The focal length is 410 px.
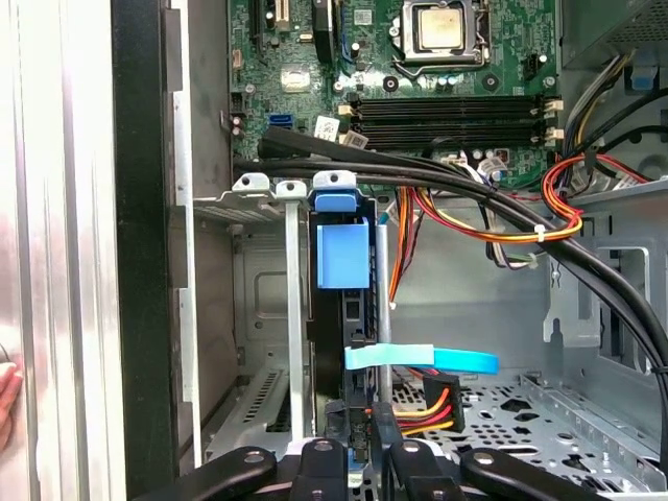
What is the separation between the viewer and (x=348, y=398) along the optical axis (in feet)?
0.54

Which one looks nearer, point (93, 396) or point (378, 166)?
point (378, 166)

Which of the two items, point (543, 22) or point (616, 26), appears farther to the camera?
point (543, 22)

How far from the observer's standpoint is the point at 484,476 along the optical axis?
0.324ft

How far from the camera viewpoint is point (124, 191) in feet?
0.50

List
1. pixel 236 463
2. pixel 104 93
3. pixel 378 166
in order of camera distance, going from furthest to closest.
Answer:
pixel 104 93 → pixel 378 166 → pixel 236 463

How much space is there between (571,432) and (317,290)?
0.582 ft

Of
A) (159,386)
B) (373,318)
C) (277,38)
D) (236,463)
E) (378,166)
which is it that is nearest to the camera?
(236,463)

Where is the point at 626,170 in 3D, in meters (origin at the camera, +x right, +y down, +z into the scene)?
(0.189, -0.055, 0.263)

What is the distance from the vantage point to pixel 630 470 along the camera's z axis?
0.630ft

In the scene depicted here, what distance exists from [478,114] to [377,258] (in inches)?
7.19

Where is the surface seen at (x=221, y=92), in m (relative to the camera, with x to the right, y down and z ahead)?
(-0.080, -0.116, 0.292)

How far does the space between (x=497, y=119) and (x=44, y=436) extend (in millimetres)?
437

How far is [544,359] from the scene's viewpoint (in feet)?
1.07

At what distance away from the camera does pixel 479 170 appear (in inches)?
11.57

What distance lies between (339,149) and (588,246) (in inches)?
7.09

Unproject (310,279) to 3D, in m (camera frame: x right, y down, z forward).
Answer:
(-0.010, 0.010, 0.174)

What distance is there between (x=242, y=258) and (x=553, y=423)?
0.786 feet

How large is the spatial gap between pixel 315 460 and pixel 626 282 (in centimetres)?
18.8

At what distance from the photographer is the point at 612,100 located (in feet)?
1.03

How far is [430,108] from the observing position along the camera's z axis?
303 mm

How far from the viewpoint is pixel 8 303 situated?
1.081 feet

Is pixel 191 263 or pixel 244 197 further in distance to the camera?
pixel 244 197
